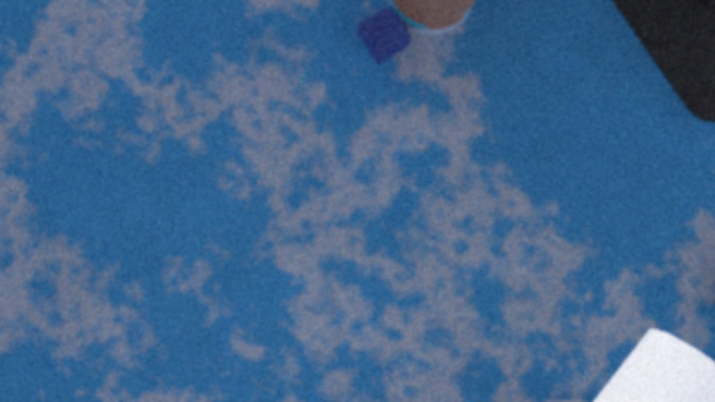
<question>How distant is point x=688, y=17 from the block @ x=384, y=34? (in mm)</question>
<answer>240 mm</answer>
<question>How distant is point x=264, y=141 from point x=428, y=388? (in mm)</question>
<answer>222 mm</answer>
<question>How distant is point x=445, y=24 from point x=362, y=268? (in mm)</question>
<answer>193 mm</answer>
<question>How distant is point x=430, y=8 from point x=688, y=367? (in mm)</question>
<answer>490 mm</answer>
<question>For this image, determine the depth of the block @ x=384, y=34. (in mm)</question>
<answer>904 mm</answer>
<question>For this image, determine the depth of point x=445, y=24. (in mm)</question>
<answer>909 mm</answer>
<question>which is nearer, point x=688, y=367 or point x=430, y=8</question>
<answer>point x=688, y=367</answer>
